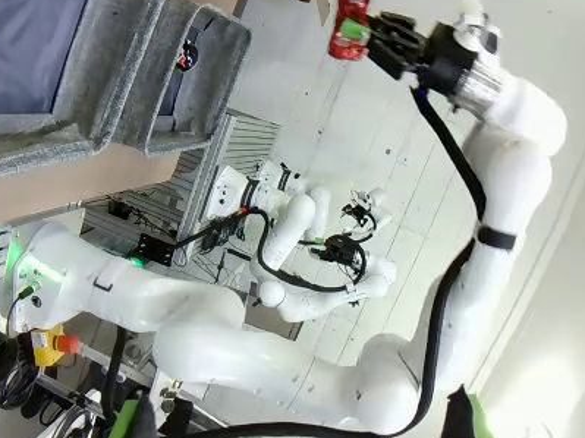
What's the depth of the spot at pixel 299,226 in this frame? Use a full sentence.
The spot at pixel 299,226 appears at a camera distance of 1.903 m.
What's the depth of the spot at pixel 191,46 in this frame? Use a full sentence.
The spot at pixel 191,46 appears at a camera distance of 0.785 m.
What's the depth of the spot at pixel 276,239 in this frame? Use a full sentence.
The spot at pixel 276,239 appears at a camera distance of 1.880 m.
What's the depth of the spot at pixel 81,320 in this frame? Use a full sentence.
The spot at pixel 81,320 appears at a camera distance of 2.994 m.
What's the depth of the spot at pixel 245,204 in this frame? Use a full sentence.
The spot at pixel 245,204 appears at a camera distance of 2.026 m.
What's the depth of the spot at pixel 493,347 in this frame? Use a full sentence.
The spot at pixel 493,347 appears at a camera distance of 3.408 m.
